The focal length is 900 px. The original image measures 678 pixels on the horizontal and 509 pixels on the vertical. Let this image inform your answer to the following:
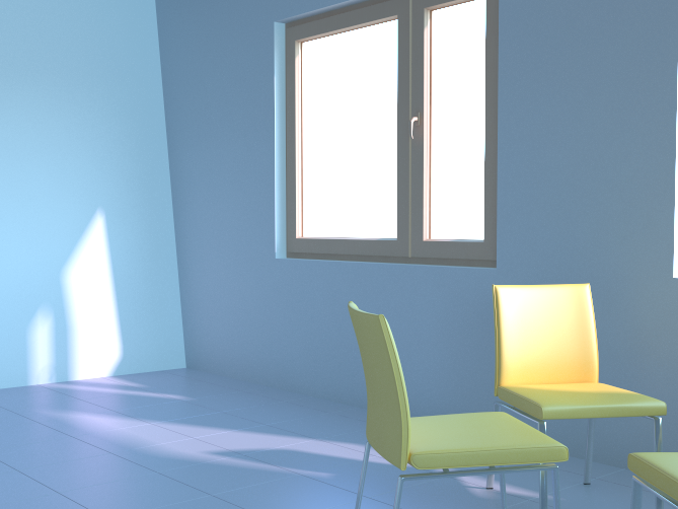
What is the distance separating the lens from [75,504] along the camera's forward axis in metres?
2.86

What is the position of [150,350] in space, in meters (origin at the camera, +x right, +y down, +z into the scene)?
(-1.15, 0.58, 5.41)

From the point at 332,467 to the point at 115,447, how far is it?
92cm

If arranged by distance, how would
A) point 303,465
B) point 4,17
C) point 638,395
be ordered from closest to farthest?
point 638,395
point 303,465
point 4,17

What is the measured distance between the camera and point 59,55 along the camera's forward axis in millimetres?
5216

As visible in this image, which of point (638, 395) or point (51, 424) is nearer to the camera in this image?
point (638, 395)

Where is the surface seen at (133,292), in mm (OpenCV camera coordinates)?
(-1246, 230, 5373)

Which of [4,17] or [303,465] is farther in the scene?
[4,17]

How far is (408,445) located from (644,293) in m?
1.52

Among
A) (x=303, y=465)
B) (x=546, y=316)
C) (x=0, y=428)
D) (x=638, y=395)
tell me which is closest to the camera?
(x=638, y=395)

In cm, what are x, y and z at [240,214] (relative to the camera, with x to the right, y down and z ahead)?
(-56, -23, 509)

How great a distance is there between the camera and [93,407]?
4.37 metres

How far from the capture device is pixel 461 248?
3980mm

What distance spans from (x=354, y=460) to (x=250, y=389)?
152 cm

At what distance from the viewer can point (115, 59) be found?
5.47 metres

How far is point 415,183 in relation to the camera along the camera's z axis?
13.7 ft

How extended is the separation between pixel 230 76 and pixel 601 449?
2.91 metres

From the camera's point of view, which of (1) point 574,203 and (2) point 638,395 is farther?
(1) point 574,203

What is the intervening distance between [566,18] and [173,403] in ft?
8.39

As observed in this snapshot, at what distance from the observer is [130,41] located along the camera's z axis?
5552mm

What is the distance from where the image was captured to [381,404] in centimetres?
223

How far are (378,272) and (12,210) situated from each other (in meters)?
2.13

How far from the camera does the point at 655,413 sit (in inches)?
106
